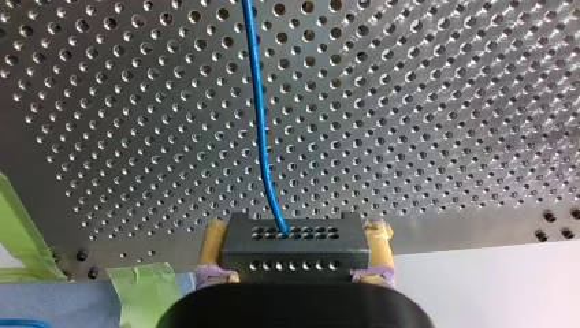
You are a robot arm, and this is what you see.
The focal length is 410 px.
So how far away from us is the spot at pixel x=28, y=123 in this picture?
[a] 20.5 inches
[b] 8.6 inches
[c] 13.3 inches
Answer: [c] 13.3 inches
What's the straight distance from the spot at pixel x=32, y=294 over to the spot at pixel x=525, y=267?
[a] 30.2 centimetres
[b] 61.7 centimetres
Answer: [b] 61.7 centimetres
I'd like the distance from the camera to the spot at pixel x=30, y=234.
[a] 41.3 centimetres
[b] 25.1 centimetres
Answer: [a] 41.3 centimetres
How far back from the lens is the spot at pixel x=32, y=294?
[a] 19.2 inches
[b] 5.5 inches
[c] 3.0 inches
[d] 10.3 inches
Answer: [a] 19.2 inches
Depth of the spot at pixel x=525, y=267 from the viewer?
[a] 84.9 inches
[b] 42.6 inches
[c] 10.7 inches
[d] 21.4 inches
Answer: [d] 21.4 inches
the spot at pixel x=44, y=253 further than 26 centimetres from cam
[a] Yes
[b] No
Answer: [a] Yes
